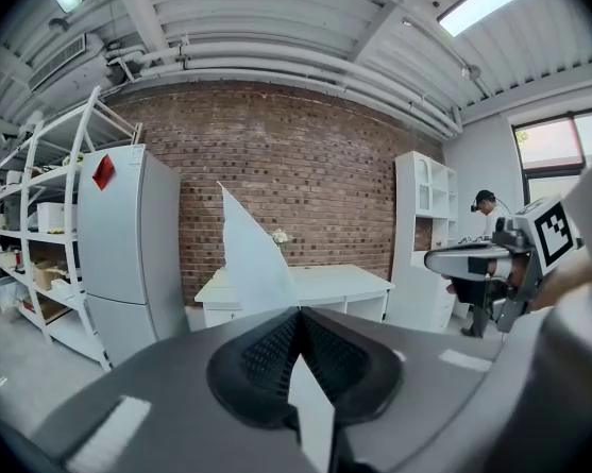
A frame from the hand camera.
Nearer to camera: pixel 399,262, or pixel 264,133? Pretty sure it's pixel 264,133.
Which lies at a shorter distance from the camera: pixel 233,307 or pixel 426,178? Pixel 233,307 is nearer.
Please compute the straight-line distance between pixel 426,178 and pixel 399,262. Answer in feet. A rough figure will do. About 3 feet apart.
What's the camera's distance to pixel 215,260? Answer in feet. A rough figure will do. The depth is 4 feet.
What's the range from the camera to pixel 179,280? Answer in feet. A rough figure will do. Estimated at 4 feet.
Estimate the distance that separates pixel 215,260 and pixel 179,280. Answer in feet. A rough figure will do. 1 foot or so.
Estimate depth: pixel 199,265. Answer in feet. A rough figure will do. It's roughly 4 feet from the lens.
